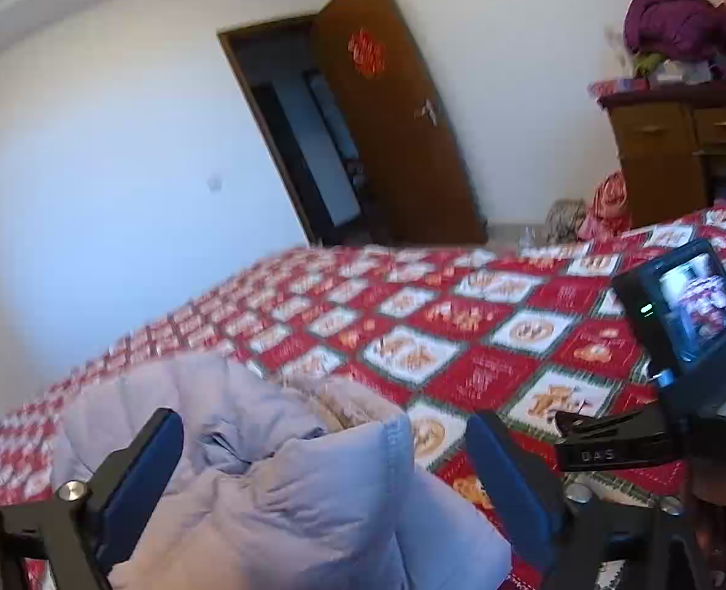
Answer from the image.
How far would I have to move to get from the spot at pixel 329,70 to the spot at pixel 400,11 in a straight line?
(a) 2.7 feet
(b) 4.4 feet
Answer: (a)
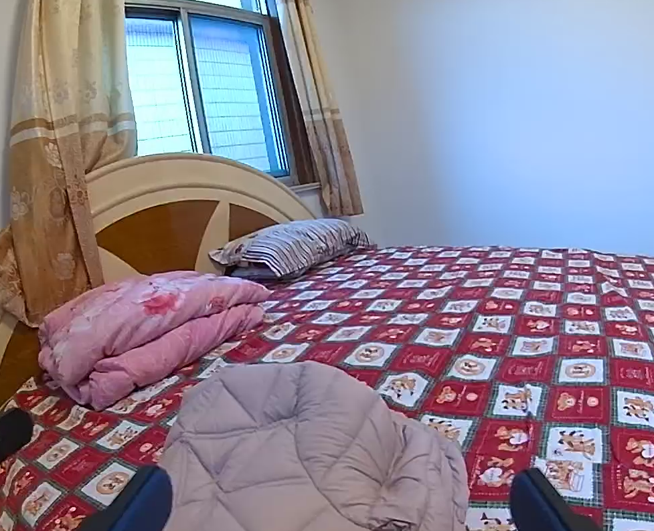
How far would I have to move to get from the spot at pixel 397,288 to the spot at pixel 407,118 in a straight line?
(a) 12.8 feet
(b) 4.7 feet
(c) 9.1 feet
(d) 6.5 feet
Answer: (b)
